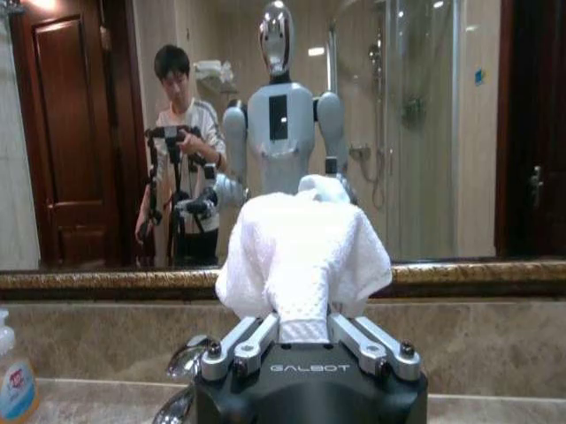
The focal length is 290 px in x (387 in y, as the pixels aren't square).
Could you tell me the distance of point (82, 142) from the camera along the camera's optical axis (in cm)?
193.1

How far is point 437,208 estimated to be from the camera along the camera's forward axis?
2.209 meters

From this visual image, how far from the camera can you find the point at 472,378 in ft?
1.526

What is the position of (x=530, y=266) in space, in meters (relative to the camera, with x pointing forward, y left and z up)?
(0.431, -0.376, -0.058)

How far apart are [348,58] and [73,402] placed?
247.1 centimetres

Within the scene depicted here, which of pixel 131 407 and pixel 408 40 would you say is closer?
pixel 131 407

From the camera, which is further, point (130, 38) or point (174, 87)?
point (130, 38)

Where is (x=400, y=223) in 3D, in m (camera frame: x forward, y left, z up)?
(2.234, -0.901, -0.040)

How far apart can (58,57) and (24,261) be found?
126.0cm

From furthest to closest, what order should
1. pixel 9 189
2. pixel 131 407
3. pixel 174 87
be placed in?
pixel 174 87 > pixel 9 189 > pixel 131 407

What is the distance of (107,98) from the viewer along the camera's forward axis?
187.9cm

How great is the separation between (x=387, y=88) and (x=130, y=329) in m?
2.119

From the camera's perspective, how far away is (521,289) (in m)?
0.442

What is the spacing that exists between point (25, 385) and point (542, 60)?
1944 millimetres

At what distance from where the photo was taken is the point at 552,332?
17.39 inches

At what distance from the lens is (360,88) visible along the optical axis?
92.26 inches

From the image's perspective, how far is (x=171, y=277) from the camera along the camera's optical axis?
0.515m
